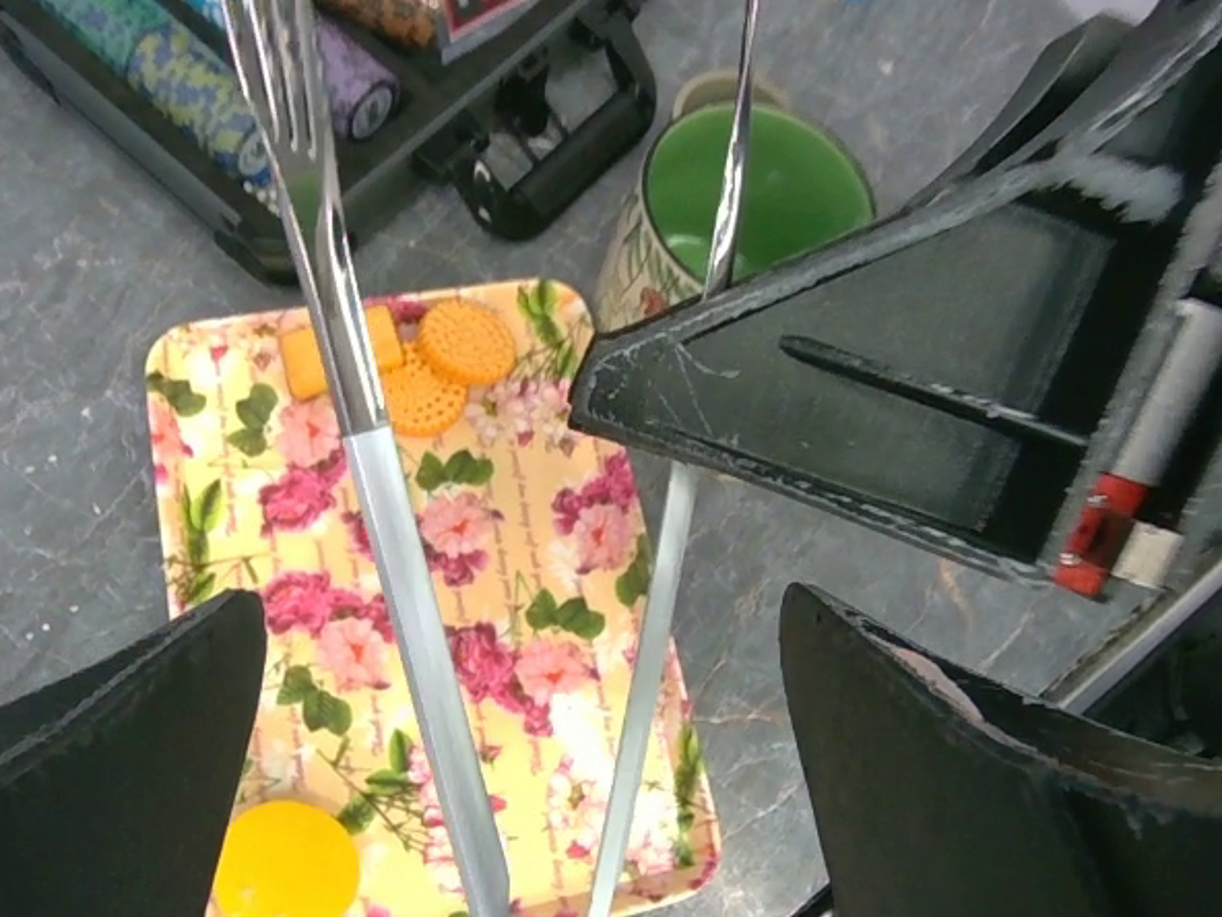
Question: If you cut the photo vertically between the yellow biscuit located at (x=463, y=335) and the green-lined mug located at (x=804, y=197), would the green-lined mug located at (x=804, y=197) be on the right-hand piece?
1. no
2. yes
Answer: 2.

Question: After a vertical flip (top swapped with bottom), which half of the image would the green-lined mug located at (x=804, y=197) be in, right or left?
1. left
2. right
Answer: 2.

